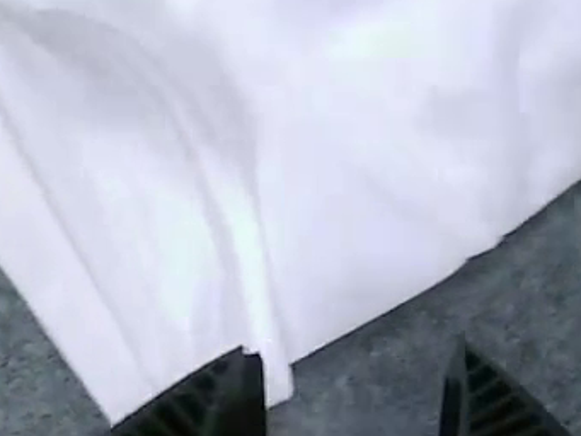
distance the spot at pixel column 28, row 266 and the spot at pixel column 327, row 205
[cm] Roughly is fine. ~7 centimetres.
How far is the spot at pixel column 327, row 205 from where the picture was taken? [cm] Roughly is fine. ~18 centimetres.
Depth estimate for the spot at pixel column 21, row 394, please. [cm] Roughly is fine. ~17 centimetres.
